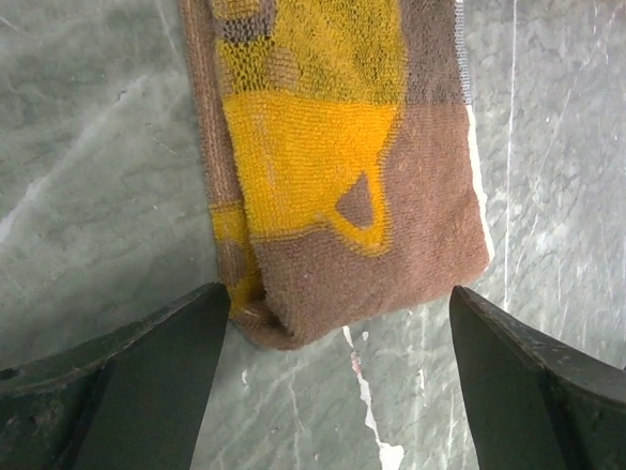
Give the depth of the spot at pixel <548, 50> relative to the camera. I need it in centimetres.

30 cm

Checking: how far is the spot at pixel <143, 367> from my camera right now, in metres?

0.10 m

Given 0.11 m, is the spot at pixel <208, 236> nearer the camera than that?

No

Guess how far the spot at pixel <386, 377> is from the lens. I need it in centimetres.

21 cm

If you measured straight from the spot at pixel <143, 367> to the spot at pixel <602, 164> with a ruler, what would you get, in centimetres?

40 cm

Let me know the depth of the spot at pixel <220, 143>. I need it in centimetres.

15 cm

